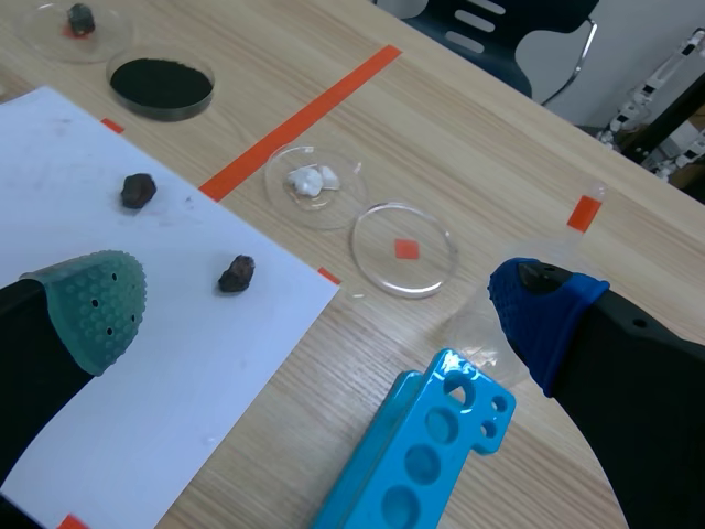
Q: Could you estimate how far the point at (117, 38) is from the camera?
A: 40.5 centimeters
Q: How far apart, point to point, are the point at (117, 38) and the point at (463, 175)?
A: 36.1 centimeters
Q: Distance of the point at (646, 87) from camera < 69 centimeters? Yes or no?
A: no
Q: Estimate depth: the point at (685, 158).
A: 170.1 centimeters
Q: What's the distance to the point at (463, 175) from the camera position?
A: 43.9 centimeters
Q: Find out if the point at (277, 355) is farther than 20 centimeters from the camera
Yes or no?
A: yes
